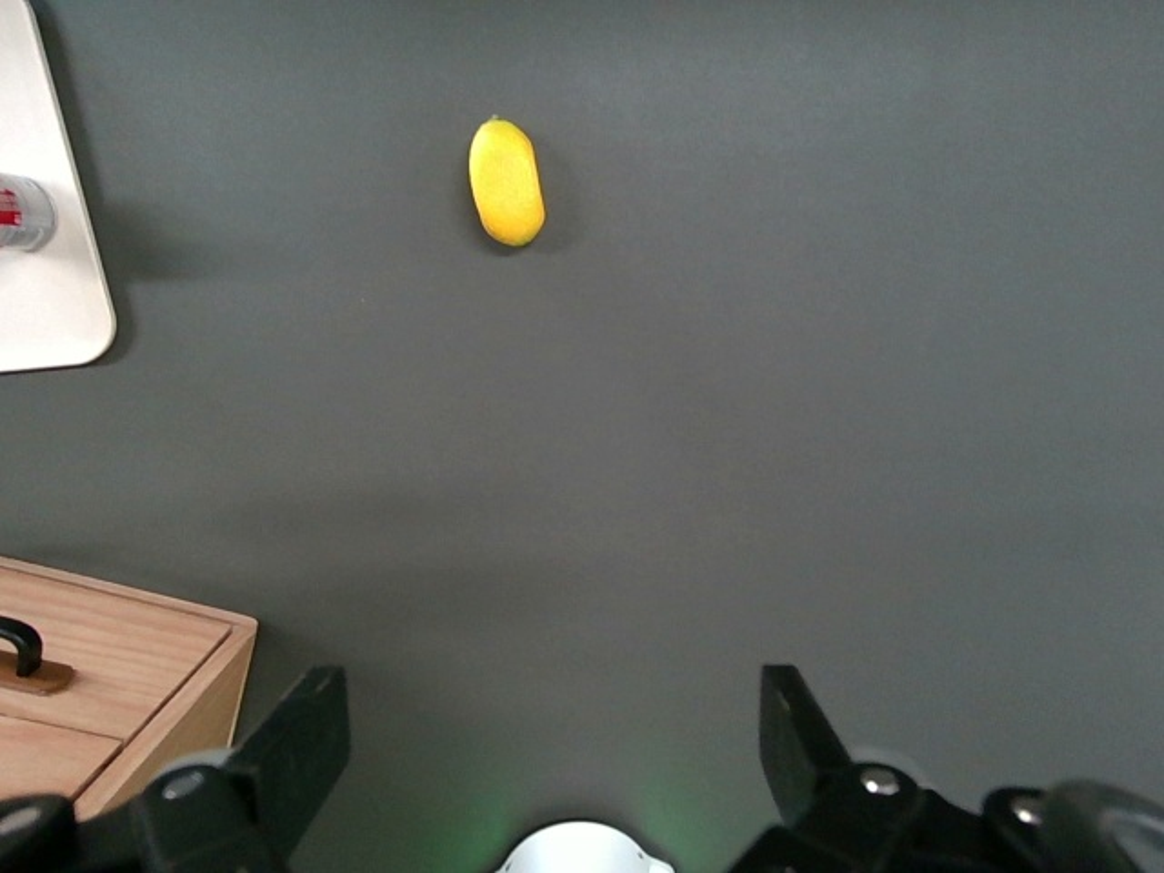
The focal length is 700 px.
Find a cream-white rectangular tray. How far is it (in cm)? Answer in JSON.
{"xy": [59, 322], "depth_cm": 51.6}
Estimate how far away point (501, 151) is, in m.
0.467
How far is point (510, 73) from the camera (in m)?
0.498
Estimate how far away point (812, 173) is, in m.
0.527
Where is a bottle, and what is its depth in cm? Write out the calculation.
Location: (26, 208)
Endpoints: (28, 179), (28, 250)
Span in pixels = 250 − 179 = 71 px
Actual span ≈ 4.9 cm
Distance = focal length × actual span ÷ span in pixels = 700 × 4.9 ÷ 71 = 48.3 cm
